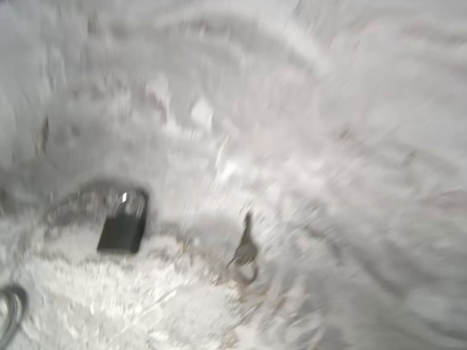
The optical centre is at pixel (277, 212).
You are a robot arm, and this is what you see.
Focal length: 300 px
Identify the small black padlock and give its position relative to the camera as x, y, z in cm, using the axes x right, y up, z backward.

(-11.2, -1.1, -24.5)

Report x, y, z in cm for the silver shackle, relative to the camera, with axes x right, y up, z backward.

(-21.9, -6.7, -25.6)

